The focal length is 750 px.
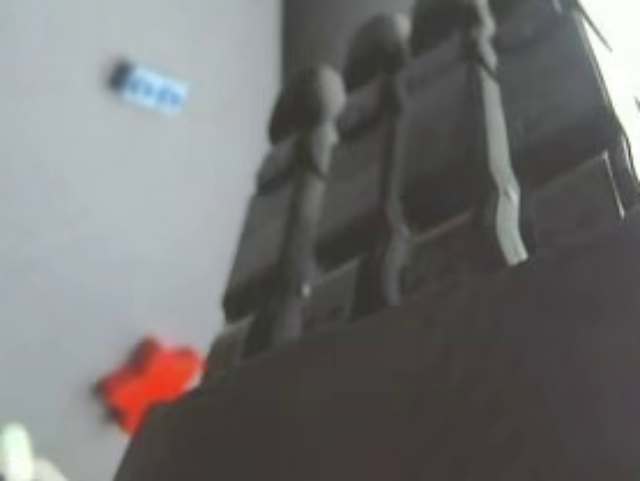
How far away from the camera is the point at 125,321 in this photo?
438mm

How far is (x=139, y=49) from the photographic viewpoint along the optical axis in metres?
0.362

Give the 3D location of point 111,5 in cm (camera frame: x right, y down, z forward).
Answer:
(-9.6, -10.8, 34.0)

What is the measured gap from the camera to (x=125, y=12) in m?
0.348

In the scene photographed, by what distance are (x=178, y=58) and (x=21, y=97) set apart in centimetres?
8.5

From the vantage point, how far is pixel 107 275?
0.413 m

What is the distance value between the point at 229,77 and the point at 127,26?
76mm

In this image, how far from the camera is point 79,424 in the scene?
446mm

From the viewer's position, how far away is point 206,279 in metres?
0.473

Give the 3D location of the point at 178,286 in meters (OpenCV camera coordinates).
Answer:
(-0.086, 0.028, 0.459)

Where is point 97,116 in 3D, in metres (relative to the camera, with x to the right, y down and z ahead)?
(-0.108, -0.061, 0.362)

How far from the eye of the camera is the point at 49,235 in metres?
0.373

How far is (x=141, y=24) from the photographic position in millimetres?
357

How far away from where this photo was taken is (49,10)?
1.046 feet
